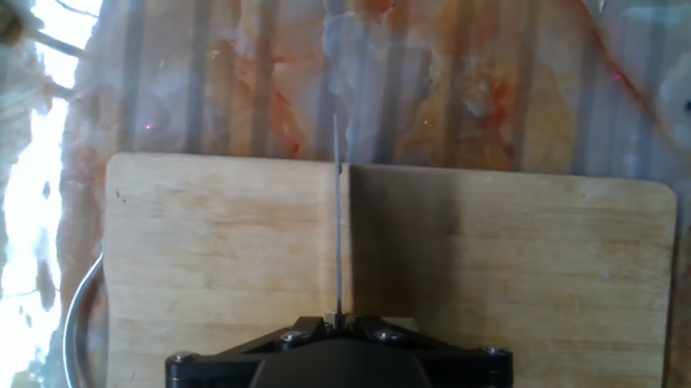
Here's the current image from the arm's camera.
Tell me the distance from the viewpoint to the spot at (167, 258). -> 0.285m
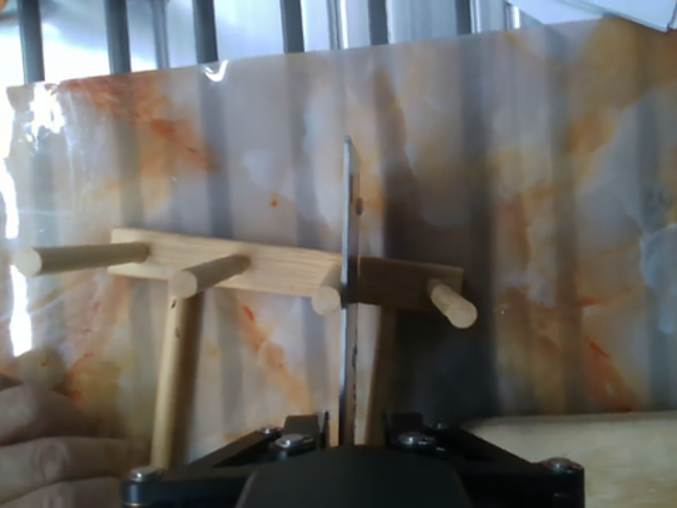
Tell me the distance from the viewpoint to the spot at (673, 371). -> 0.292m
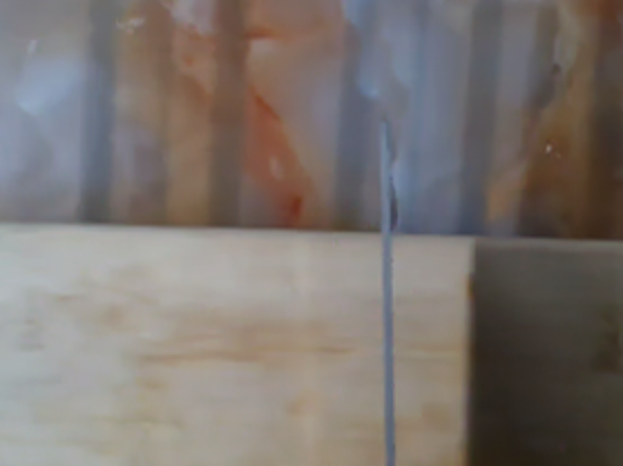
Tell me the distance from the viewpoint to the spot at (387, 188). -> 0.312m
